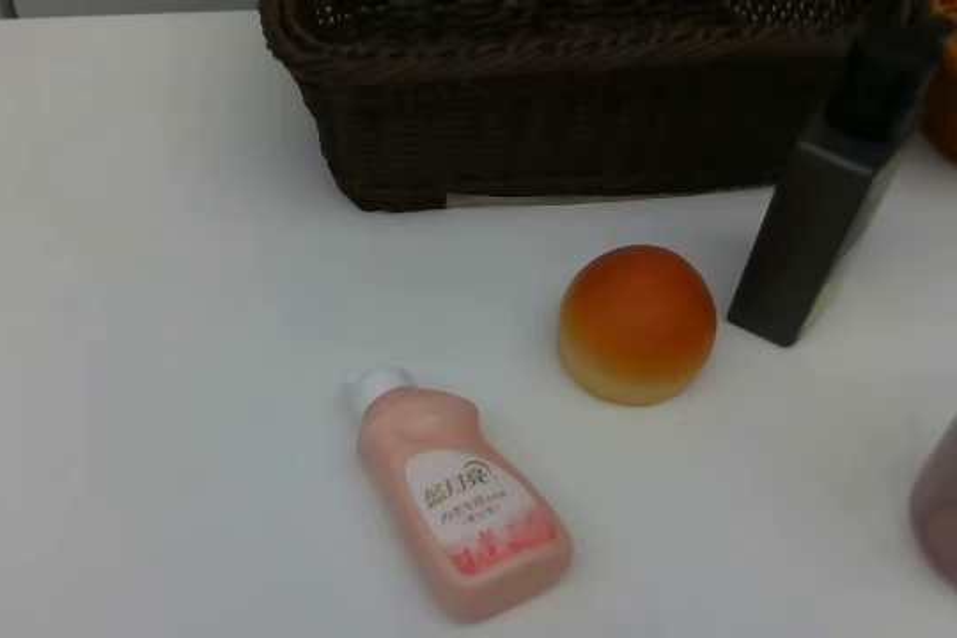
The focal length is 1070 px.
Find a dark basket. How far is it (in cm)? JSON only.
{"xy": [567, 124], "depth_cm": 51.0}
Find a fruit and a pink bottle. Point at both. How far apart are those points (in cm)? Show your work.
Fruit: at (637, 323), depth ≈ 44.8 cm
Pink bottle: at (461, 514), depth ≈ 40.8 cm
Offset in the image plane ≈ 10.7 cm
Depth offset = 44.8 − 40.8 = 4.0 cm
Total distance = √(offset in the image plane² + depth offset²) = √(10.7² + 4.0²) = 11.4 cm
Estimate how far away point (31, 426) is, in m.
0.469
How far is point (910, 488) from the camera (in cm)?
45.4
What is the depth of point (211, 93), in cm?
59.8
